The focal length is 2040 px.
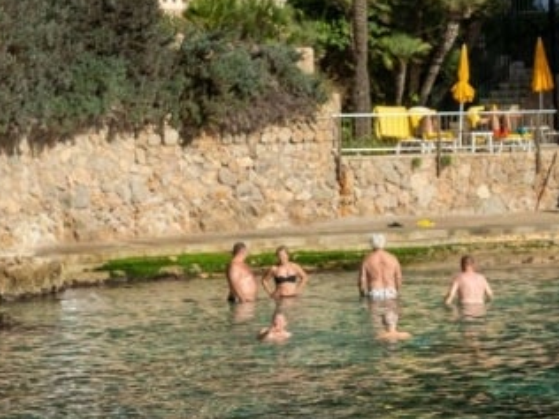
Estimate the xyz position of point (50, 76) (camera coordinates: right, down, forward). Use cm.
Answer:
(-375, -217, 3337)

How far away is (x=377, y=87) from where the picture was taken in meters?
42.4

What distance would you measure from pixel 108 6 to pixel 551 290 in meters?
9.72

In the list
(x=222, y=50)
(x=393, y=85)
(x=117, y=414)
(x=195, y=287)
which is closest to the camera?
(x=117, y=414)

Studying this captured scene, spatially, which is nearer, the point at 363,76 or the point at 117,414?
the point at 117,414

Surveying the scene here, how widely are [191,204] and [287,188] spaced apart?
6.20 ft

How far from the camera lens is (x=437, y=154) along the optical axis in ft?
119

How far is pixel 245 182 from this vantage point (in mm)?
35917

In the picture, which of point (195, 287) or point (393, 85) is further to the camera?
point (393, 85)

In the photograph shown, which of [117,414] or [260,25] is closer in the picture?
[117,414]

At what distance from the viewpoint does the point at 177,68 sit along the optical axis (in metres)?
35.3

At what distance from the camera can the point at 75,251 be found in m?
31.7

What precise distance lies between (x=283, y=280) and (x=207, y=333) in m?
2.84

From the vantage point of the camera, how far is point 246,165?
35986mm

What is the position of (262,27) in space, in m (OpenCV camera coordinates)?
(-0.32, -3.42, 38.32)

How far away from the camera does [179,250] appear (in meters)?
32.1

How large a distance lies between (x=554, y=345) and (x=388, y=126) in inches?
564

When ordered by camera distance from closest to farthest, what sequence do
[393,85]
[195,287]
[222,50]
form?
[195,287] → [222,50] → [393,85]

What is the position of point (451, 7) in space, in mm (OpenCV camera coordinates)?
(3403, -3978, 40366)

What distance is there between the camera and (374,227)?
3450 cm

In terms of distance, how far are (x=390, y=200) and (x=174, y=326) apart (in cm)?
1134

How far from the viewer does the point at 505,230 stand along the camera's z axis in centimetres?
3335

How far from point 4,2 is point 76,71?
1.93m
